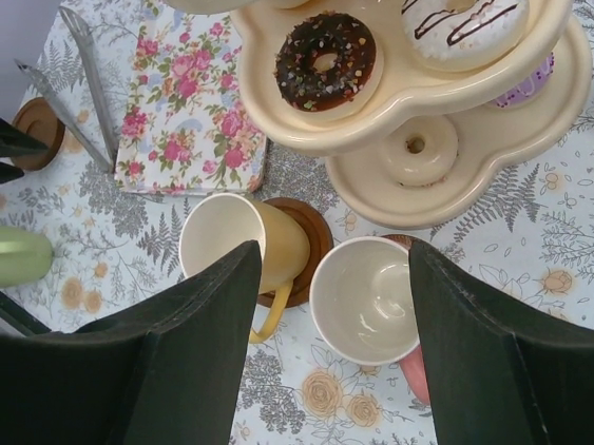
Prompt: Is more or less of the pale donut located at x=451, y=39 found on the photo's left half than on its right half?
Response: less

Prompt: If the wrist rolled 180 degrees so the camera is upside down, would the pale donut located at x=451, y=39 show up to the left or right of the yellow cup?
Response: left

Prompt: In a left-right flipped copy of this image, is the gripper to the right or left of the yellow cup?
Response: left

